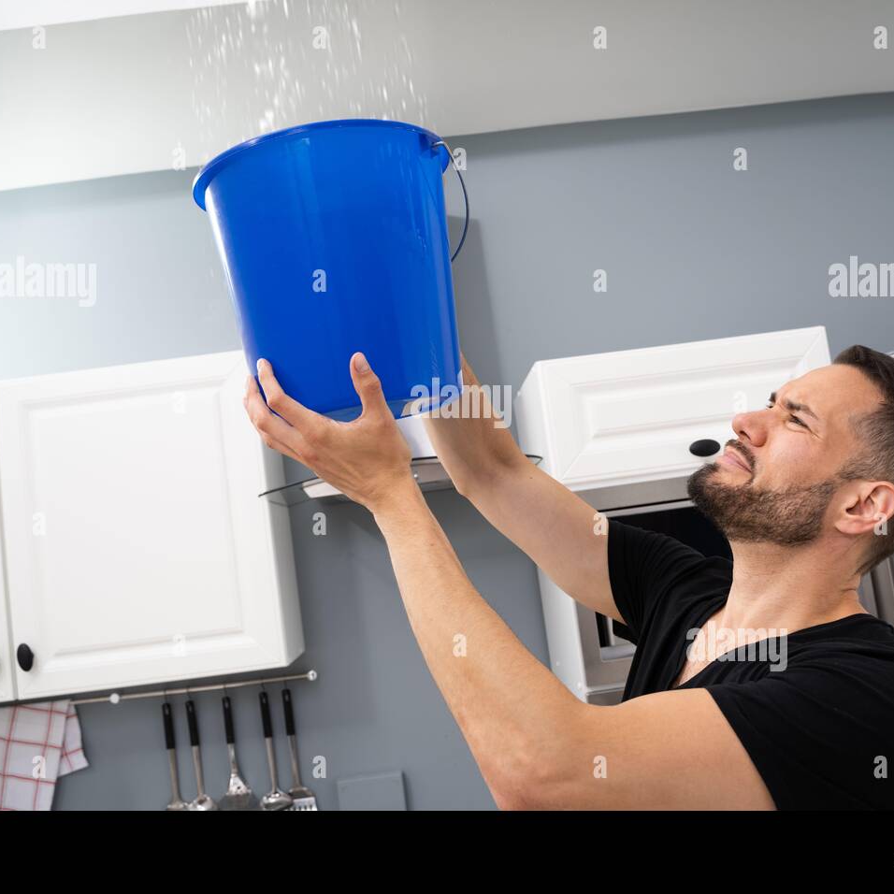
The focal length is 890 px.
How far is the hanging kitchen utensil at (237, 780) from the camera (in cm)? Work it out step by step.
Edges: (229, 696), (229, 810)
Real size ≈ 29.4 cm
Size in pixels = 810 − 696 = 114 px
Depth = focal length × real size ÷ size in pixels = 890 × 29.4 ÷ 114 = 229.5 cm
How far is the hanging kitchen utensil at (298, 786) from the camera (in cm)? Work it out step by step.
Edges: (282, 689), (309, 810)
Real size ≈ 32.4 cm
Size in pixels = √((309 − 282)² + (810 − 689)²) = 124 px
Depth = focal length × real size ÷ size in pixels = 890 × 32.4 ÷ 124 = 232.5 cm
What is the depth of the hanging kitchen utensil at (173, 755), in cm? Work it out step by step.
Edges: (171, 703), (177, 810)
Real size ≈ 27.8 cm
Size in pixels = √((177 − 171)² + (810 − 703)²) = 107 px
Depth = focal length × real size ÷ size in pixels = 890 × 27.8 ÷ 107 = 231.2 cm
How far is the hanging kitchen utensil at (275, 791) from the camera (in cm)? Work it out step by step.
Edges: (267, 692), (270, 809)
Real size ≈ 30.3 cm
Size in pixels = √((270 − 267)² + (809 − 692)²) = 117 px
Depth = focal length × real size ÷ size in pixels = 890 × 30.3 ÷ 117 = 230.5 cm
